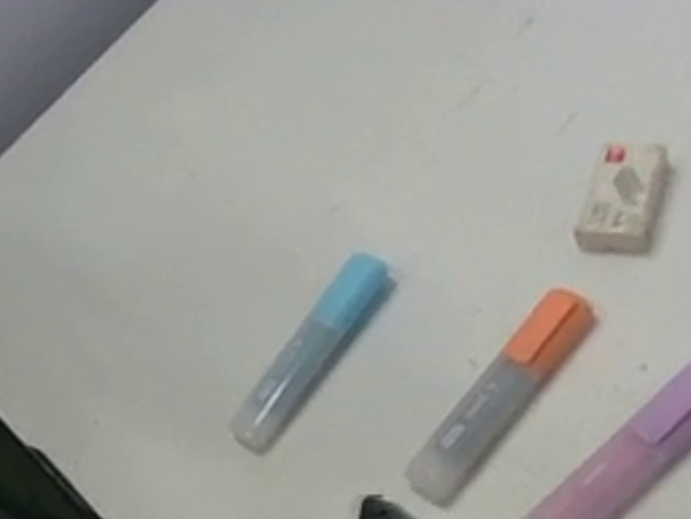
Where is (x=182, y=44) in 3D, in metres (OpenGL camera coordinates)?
(-0.119, 0.153, -0.776)

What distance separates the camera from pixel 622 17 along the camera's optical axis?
627 millimetres

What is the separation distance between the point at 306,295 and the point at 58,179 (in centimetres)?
24.7

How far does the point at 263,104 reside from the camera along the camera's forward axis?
702 millimetres

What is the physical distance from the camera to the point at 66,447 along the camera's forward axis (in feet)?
1.918

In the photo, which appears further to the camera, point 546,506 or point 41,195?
point 41,195

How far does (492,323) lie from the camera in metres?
0.533

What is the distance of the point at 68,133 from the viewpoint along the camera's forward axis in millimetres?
764

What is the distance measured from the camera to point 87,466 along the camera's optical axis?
570 mm

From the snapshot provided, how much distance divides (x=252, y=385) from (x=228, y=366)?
0.022 metres

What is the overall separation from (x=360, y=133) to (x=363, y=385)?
17.6cm

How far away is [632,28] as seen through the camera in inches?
24.36

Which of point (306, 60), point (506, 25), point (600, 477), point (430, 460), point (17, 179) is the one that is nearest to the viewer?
point (600, 477)

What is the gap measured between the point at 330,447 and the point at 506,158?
187mm

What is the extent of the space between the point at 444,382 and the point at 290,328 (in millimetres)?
98

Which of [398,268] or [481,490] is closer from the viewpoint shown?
[481,490]

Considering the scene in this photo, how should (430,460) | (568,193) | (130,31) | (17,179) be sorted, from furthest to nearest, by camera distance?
(130,31), (17,179), (568,193), (430,460)

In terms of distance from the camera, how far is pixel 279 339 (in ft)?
1.889

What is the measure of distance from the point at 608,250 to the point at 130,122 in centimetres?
35.9

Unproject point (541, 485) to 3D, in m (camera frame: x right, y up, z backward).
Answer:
(0.085, -0.099, -0.472)

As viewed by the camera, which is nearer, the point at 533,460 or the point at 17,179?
the point at 533,460

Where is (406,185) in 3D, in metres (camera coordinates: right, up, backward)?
(0.032, 0.040, -0.610)

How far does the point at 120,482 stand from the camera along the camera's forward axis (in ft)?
1.822
